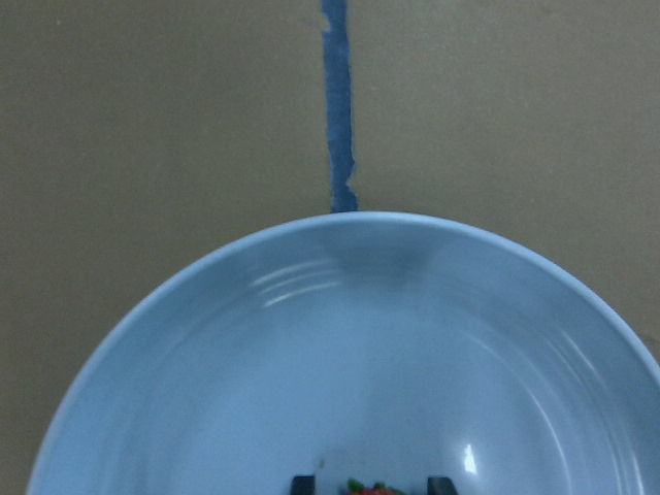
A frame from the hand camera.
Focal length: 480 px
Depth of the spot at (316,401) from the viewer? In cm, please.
~16.2 centimetres.

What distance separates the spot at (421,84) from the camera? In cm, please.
~17.4 centimetres.

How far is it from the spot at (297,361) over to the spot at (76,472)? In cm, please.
~7.3 centimetres.

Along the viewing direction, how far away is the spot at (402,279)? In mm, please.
~162 millimetres.

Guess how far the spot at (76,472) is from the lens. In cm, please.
~14.0 centimetres.

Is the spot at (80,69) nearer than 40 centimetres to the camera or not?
Yes.

